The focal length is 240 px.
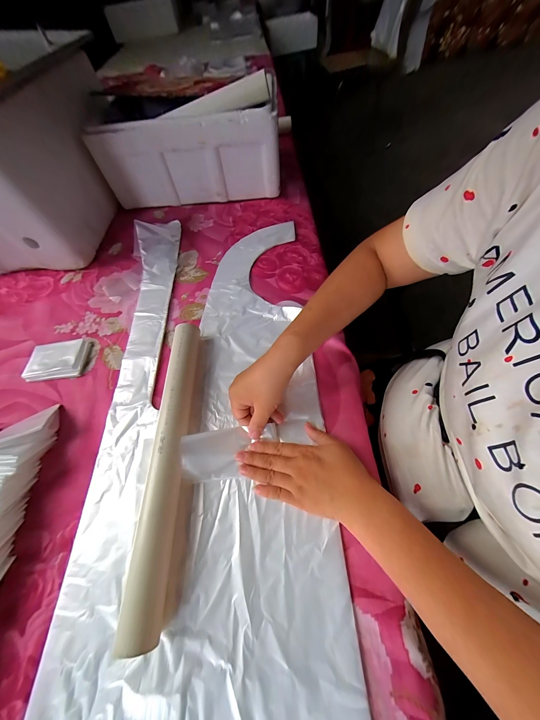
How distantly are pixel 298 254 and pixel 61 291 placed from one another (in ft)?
1.56

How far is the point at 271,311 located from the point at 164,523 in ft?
1.08

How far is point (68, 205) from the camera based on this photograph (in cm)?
47.2

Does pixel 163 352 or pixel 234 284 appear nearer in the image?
pixel 163 352

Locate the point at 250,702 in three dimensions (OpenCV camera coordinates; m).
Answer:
(-0.017, 0.304, 0.217)

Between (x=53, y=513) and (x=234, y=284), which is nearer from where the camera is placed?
(x=53, y=513)

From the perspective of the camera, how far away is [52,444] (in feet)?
1.12

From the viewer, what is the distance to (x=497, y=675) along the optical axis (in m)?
0.16

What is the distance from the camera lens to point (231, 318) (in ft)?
1.39

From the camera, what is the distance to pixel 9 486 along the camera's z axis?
286 mm

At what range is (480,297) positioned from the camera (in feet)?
0.71

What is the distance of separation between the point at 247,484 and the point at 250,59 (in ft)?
7.33

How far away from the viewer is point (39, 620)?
9.98 inches

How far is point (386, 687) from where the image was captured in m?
0.22

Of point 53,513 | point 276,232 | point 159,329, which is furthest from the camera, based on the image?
point 276,232

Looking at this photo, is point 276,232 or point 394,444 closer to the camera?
point 394,444

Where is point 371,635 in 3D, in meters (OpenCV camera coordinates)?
(0.097, 0.263, 0.233)

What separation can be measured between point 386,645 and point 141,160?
32.54 inches

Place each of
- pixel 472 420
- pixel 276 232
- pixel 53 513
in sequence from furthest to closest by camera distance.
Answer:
pixel 276 232 > pixel 53 513 > pixel 472 420

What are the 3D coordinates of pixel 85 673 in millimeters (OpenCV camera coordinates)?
(-174, 296, 230)

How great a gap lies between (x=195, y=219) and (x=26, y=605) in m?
0.67

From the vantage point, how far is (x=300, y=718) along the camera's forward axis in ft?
0.69

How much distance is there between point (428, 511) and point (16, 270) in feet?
2.69
